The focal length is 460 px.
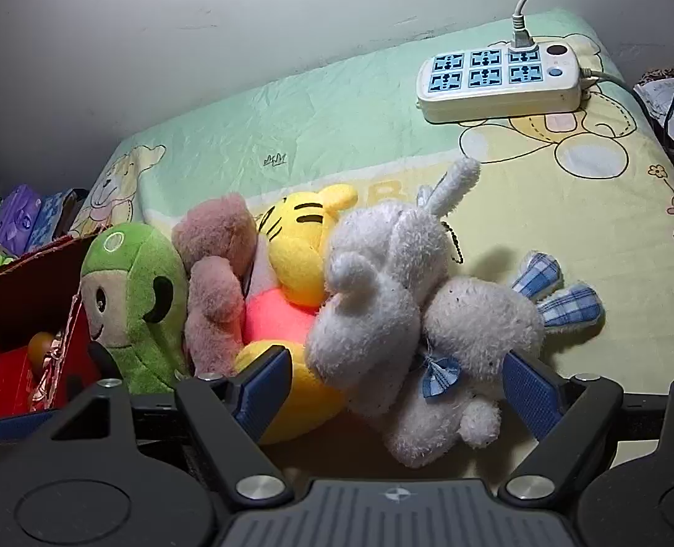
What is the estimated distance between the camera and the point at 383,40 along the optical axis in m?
0.579

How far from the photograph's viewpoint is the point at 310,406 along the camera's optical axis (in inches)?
10.25

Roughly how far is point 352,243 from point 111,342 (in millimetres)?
155

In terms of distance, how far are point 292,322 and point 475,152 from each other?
0.245 meters

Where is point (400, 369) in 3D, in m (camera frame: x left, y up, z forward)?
(-0.035, -0.054, 0.252)

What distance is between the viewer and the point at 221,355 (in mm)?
267

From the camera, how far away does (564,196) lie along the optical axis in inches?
13.25

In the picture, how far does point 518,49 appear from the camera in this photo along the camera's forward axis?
0.413m

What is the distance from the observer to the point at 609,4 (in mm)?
469

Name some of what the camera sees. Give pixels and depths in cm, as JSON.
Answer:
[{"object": "bed", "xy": [614, 209], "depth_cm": 31.0}, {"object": "bare grey-white wall", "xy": [212, 0], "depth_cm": 54.6}]

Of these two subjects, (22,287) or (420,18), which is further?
(420,18)

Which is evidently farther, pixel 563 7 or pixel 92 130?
pixel 92 130

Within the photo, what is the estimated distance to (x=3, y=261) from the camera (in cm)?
61.5

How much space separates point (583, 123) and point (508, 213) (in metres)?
0.130

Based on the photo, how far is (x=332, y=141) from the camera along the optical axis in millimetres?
495

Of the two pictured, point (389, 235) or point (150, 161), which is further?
point (150, 161)

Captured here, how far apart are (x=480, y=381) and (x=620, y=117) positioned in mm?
302

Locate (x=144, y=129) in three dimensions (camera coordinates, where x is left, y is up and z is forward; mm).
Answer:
(347, 245, 740)
